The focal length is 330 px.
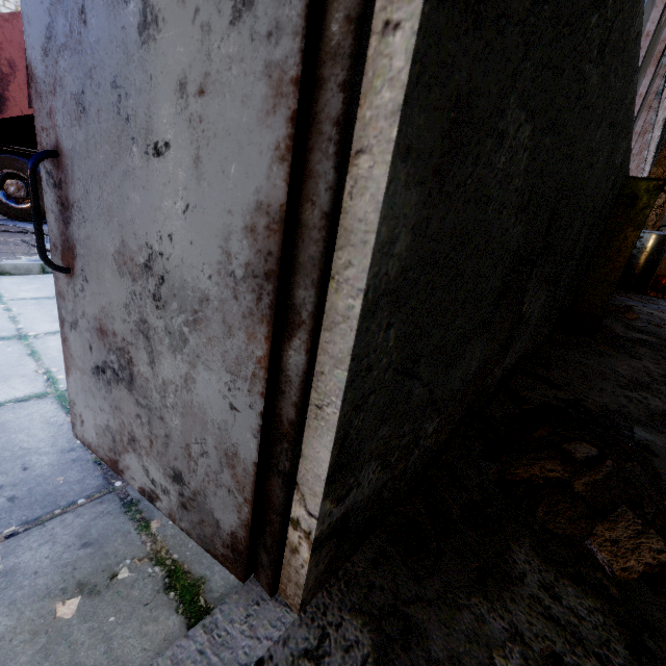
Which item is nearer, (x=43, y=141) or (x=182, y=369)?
(x=182, y=369)

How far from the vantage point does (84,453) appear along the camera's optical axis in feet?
5.58

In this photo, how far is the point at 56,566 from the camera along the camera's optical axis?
1205 mm

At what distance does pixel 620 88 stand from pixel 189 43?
2.81 meters

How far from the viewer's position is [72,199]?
1183mm

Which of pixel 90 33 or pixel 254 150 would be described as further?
pixel 90 33

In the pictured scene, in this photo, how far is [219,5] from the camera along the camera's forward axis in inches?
28.0

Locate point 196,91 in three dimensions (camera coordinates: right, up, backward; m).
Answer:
(-0.33, 0.58, -0.79)

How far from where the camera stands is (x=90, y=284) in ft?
4.10

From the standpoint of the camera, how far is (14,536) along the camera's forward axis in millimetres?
1276

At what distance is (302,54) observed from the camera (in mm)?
642

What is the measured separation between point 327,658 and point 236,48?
163 cm

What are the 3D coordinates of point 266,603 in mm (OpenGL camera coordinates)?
(-222, -908, -1120)

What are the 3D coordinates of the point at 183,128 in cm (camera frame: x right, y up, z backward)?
(-38, 52, -84)

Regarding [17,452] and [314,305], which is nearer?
[314,305]

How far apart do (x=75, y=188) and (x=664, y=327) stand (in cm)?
1090

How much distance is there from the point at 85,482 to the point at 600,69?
314cm

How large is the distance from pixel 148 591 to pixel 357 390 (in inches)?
43.2

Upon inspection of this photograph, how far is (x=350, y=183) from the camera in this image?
0.70 meters

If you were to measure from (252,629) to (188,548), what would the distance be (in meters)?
0.45

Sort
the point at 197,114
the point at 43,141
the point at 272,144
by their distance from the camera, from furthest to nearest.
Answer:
the point at 43,141 → the point at 197,114 → the point at 272,144

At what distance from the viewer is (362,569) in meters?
1.28

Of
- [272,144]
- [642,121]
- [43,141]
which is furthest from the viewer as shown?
[642,121]
